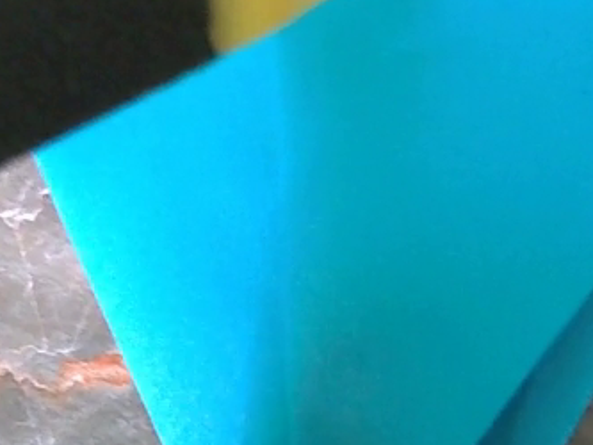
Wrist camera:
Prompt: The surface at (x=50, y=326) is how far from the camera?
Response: Roughly 4.7 inches from the viewpoint.

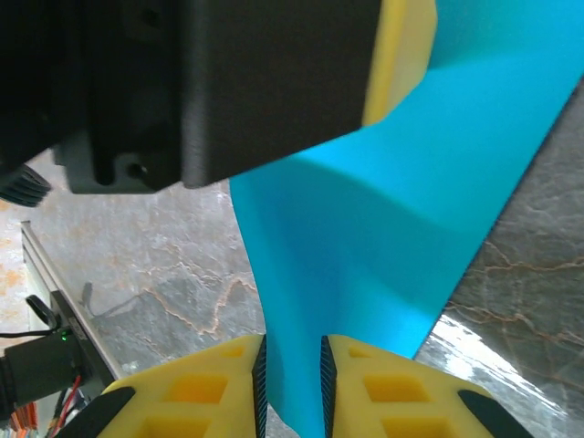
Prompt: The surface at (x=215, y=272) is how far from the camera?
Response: Roughly 7.5 inches from the viewpoint.

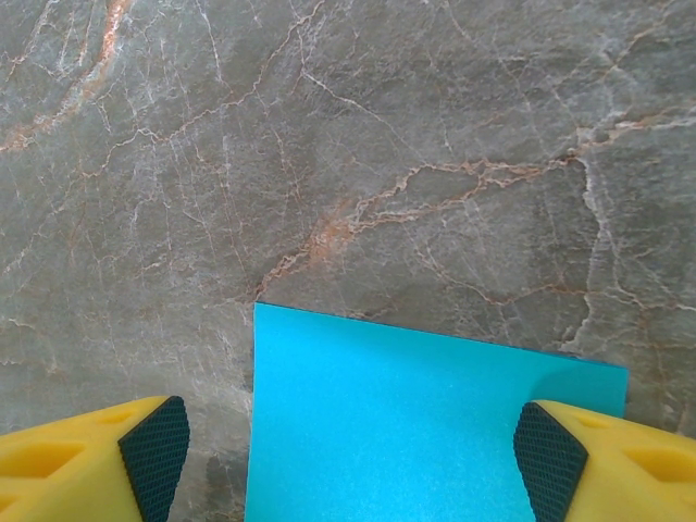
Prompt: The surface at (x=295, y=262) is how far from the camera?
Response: Roughly 4.7 inches from the viewpoint.

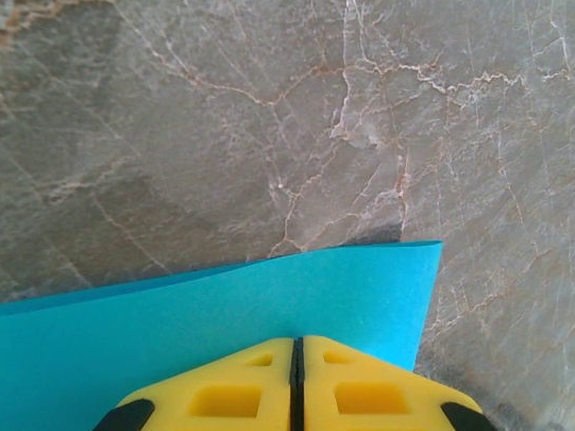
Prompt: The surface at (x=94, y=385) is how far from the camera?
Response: Roughly 2.7 inches from the viewpoint.

